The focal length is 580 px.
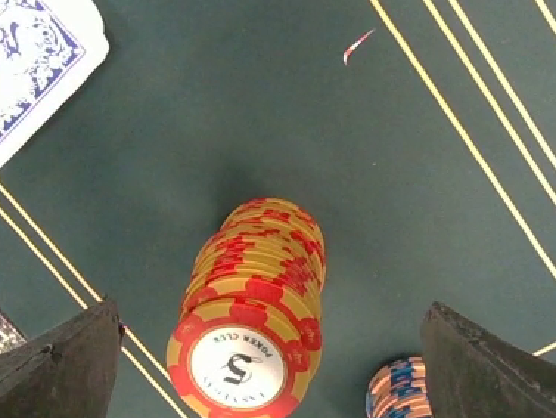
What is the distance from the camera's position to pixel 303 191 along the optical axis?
208 millimetres

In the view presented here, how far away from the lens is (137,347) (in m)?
0.238

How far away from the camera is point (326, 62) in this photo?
193mm

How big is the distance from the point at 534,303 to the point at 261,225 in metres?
0.106

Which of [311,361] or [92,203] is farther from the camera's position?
[92,203]

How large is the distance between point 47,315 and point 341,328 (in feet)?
0.401

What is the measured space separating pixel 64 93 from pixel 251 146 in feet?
0.211

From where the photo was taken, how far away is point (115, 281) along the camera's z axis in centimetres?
23.0

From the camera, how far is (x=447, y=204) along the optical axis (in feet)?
0.664

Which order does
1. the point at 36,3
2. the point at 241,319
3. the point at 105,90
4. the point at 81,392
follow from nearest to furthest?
the point at 81,392, the point at 241,319, the point at 36,3, the point at 105,90

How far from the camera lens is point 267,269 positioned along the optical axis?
15.6 centimetres

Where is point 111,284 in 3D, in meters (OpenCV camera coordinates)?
(-0.067, 0.030, 0.230)

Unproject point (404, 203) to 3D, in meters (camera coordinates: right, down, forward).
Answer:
(0.044, -0.002, 0.204)

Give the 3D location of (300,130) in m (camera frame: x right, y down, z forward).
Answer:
(0.008, -0.027, 0.201)

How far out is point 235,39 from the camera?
19.5 cm

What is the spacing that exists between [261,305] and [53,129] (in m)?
0.114

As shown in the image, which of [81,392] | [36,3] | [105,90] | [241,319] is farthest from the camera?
[105,90]

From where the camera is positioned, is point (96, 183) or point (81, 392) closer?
point (81, 392)

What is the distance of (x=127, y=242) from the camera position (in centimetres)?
22.4

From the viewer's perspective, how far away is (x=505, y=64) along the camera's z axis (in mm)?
186

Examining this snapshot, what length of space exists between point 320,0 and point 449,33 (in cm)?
4.2

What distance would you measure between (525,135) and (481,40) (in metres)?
0.034

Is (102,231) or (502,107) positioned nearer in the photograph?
(502,107)
